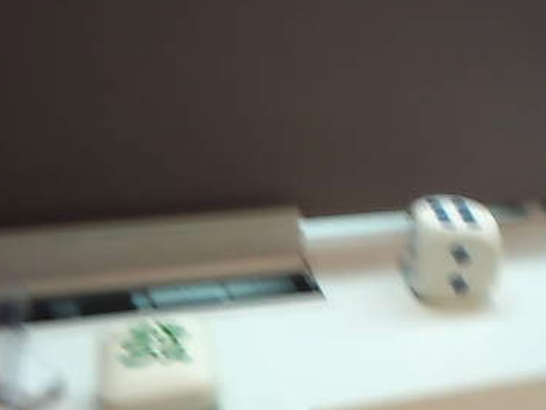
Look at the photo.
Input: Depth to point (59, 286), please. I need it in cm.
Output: I'd say 73.1 cm.
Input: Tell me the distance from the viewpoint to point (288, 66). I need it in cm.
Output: 73.0 cm.
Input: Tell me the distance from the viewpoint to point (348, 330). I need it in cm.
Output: 64.3 cm from the camera.
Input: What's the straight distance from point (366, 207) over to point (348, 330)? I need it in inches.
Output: About 8.6 in.
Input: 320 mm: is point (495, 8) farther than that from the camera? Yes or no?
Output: Yes.
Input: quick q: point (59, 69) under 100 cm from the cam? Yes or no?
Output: Yes.
